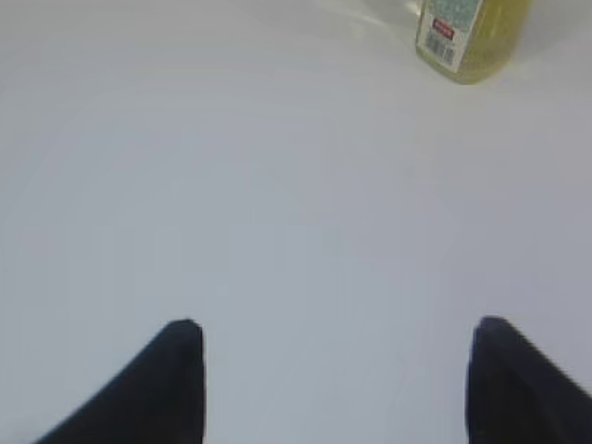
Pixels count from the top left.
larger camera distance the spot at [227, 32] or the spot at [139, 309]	The spot at [227, 32].
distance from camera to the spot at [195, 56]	19 in.
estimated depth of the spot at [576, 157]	17 in.
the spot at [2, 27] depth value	19 in.
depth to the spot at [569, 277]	15 in.
